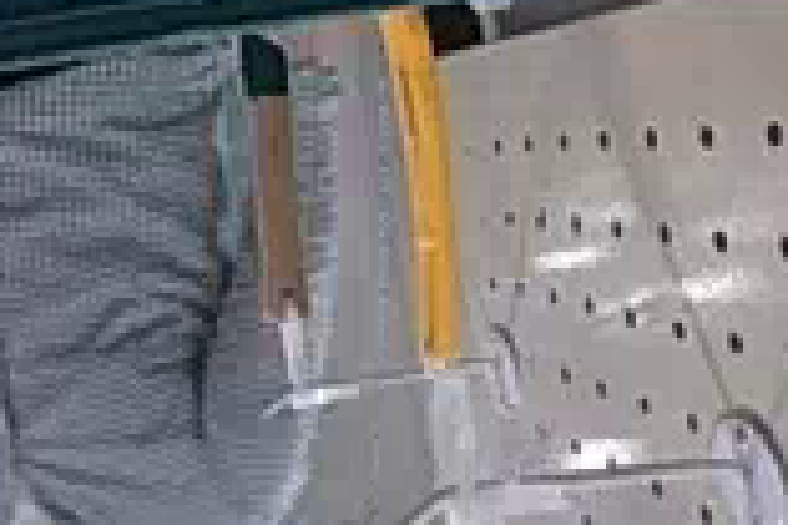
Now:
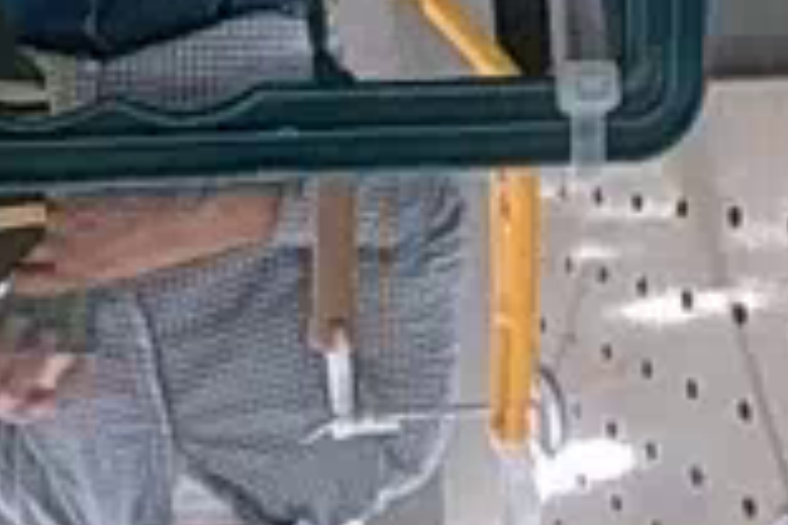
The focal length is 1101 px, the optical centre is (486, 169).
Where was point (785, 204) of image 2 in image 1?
[695, 116]
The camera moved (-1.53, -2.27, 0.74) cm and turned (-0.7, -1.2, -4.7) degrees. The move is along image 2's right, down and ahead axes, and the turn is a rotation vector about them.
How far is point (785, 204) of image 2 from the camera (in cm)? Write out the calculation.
Same point in image 1: (695, 116)
Lens distortion: small
With the camera's turn undone = (695, 116) rotated by (0.7, 1.2, 4.7) degrees = (723, 121)
Shift in y = 121 - 204 = -83 px
Pixels from centre = 121 - 169 = -48 px
Depth = (focal length * move down - pixels from centre * move ahead) / shift = (1101 * (-2.27) - (-48) * 0.74) / (-83) = (-2499.27 - (-35.52)) / (-83) = -2463.75 / (-83) = 29.7 cm
